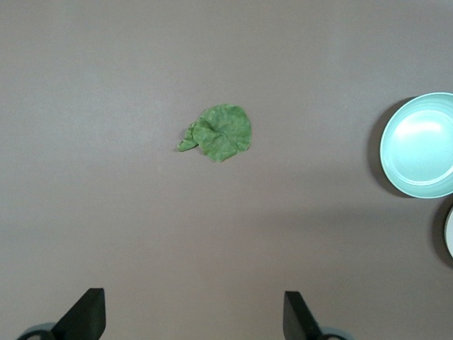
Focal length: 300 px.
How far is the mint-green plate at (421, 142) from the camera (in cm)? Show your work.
True size: about 19.3 cm
Edge pixels: (421, 95), (421, 197)
Size in pixels = 197 - 95 = 102 px
Distance from the camera = focal length * true size / size in pixels = 300 * 19.3 / 102 = 56.8 cm
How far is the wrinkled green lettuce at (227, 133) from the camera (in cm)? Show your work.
True size: about 11.8 cm
Edge pixels: (192, 123), (250, 140)
Size in pixels = sqrt((250 - 192)^2 + (140 - 123)^2) = 60 px
Distance from the camera = focal length * true size / size in pixels = 300 * 11.8 / 60 = 59.0 cm
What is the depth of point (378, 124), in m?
0.590
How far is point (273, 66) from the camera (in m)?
0.577
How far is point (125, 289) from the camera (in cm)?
65.7
